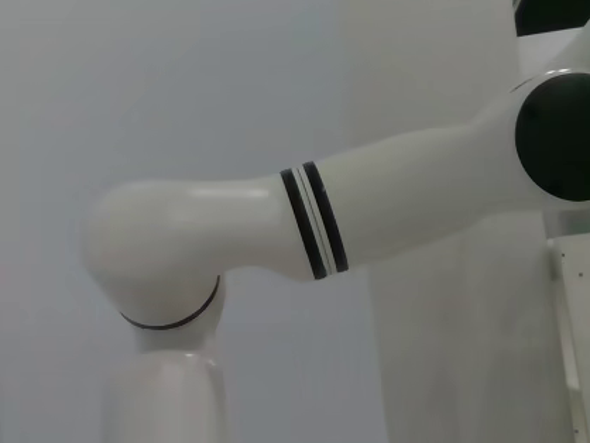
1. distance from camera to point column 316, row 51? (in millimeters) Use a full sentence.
From the look of it, point column 316, row 51 is 892mm from the camera.
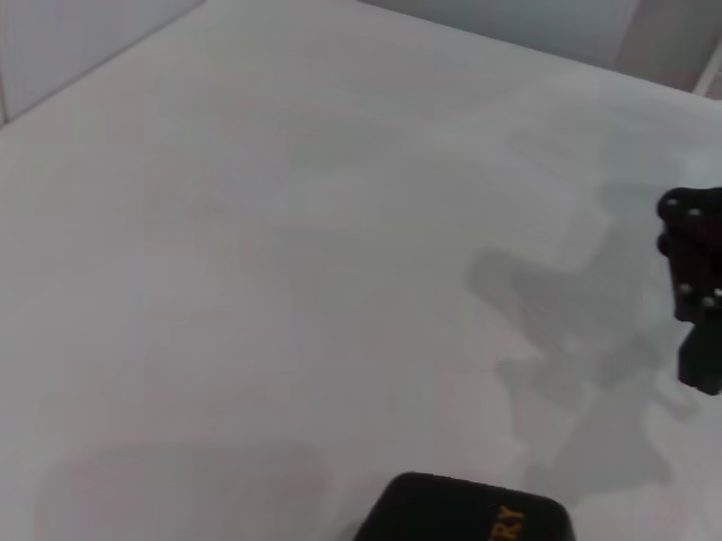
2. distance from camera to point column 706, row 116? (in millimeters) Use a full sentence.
From the look of it, point column 706, row 116 is 731mm from the camera.
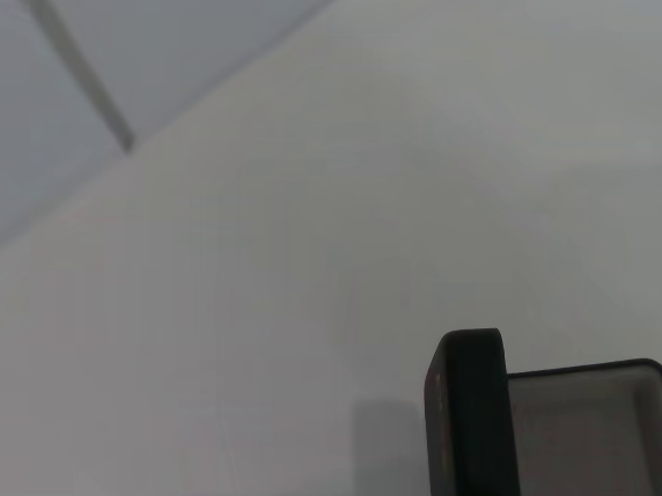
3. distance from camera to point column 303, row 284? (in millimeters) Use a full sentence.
From the look of it, point column 303, row 284 is 389mm from the camera.
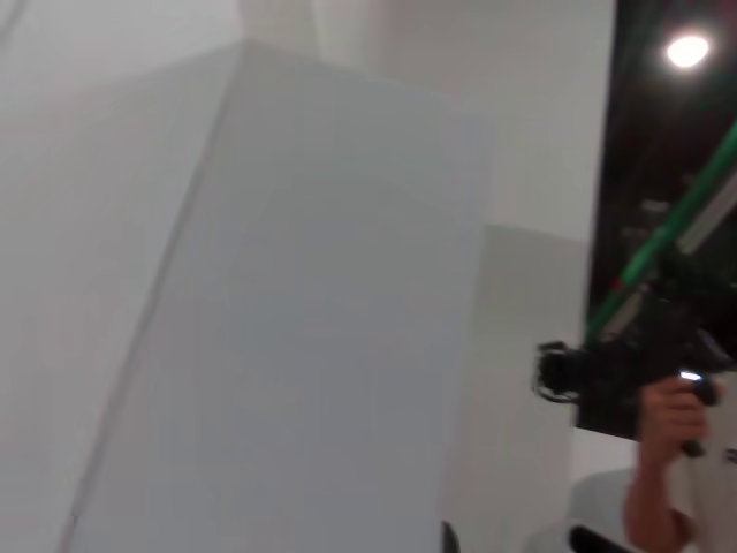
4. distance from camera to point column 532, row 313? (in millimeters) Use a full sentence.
From the look of it, point column 532, row 313 is 2085mm from the camera.
